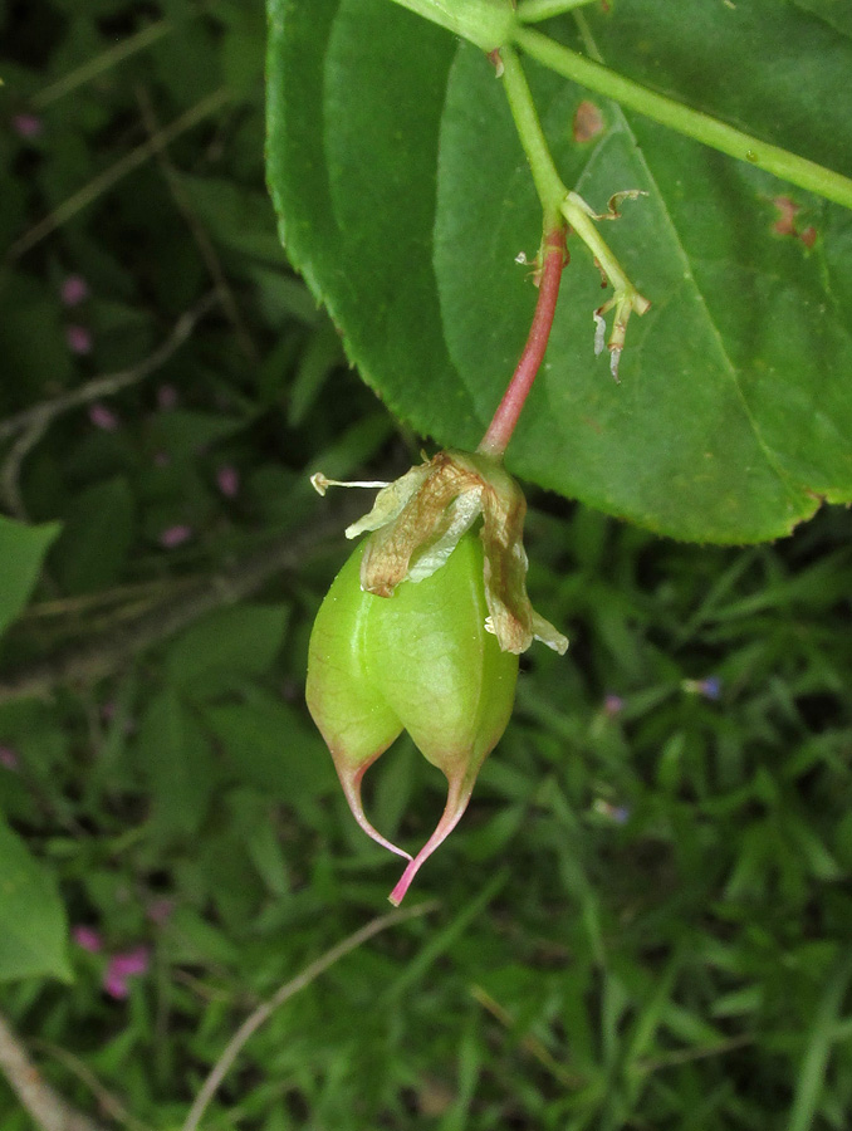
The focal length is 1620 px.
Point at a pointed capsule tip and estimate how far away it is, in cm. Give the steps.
Pixel: (437, 836)
Opposite edges: (393, 905), (470, 781)
Apparent size = √((470 − 393)² + (905 − 781)²) = 146 px
Real size ≈ 1.2 cm
Depth = focal length × real size ÷ apparent size = 1620 × 1.2 ÷ 146 = 13.3 cm
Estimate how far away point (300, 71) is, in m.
0.157
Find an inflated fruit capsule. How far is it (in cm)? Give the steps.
Pixel: (427, 628)
Opposite edges: (390, 896), (461, 451)
Apparent size = √((461 − 390)² + (896 − 451)²) = 451 px
Real size ≈ 3.8 cm
Depth = focal length × real size ÷ apparent size = 1620 × 3.8 ÷ 451 = 13.6 cm
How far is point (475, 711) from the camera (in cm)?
13.6
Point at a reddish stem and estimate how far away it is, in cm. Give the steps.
Pixel: (530, 348)
Opposite edges: (495, 454), (563, 228)
Apparent size = √((563 − 495)² + (454 − 228)²) = 236 px
Real size ≈ 2.0 cm
Depth = focal length × real size ÷ apparent size = 1620 × 2.0 ÷ 236 = 13.7 cm
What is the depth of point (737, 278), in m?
0.166
